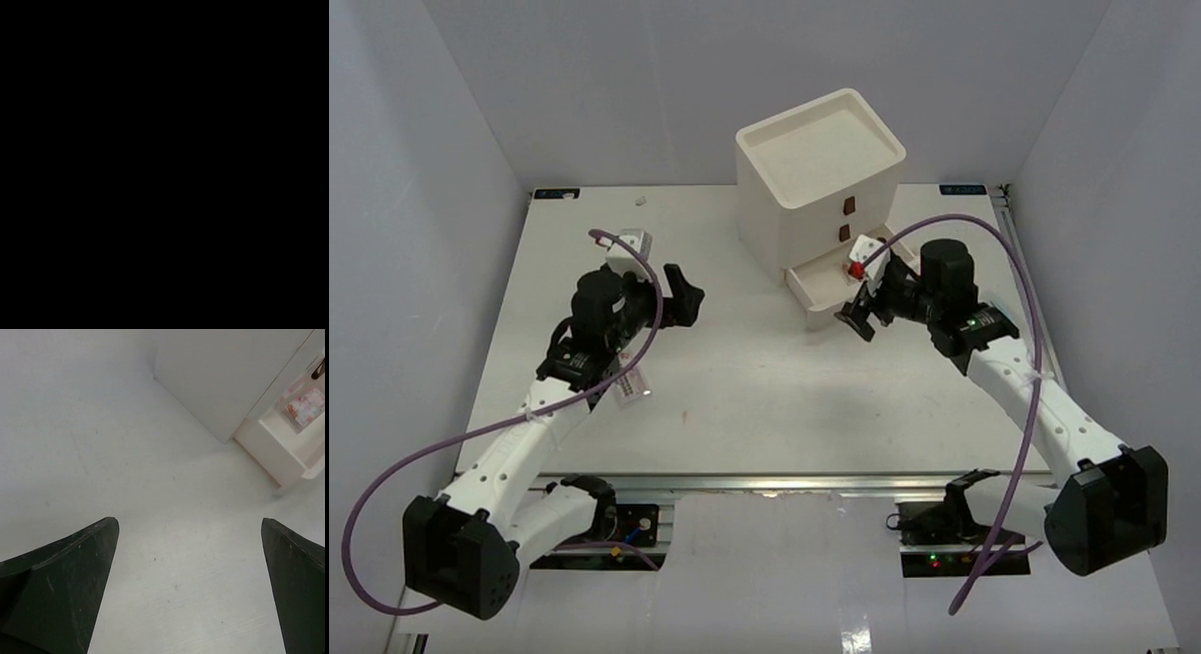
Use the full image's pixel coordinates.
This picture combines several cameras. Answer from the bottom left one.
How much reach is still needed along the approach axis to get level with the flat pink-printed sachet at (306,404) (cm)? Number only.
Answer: 36.6
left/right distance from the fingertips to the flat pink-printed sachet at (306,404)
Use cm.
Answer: right 20.7
